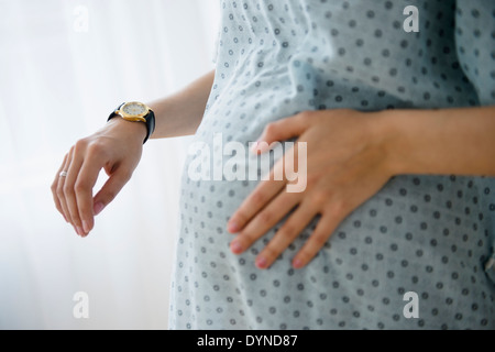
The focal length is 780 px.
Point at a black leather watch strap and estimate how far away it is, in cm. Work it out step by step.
Position in the image: (147, 118)
Edge pixels: (113, 110), (154, 127)
Apparent span = sqrt((154 - 113)^2 + (127 - 110)^2) = 44 px
True span ≈ 5.6 cm
Depth = focal length * true span / apparent span = 780 * 5.6 / 44 = 99.3 cm
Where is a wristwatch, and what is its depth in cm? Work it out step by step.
Position in the image: (136, 116)
Edge pixels: (117, 108), (154, 123)
Apparent span = sqrt((154 - 117)^2 + (123 - 108)^2) = 40 px
True span ≈ 5.1 cm
Depth = focal length * true span / apparent span = 780 * 5.1 / 40 = 99.4 cm
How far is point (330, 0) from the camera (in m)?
0.789
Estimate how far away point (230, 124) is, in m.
0.829
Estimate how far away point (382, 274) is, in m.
0.772
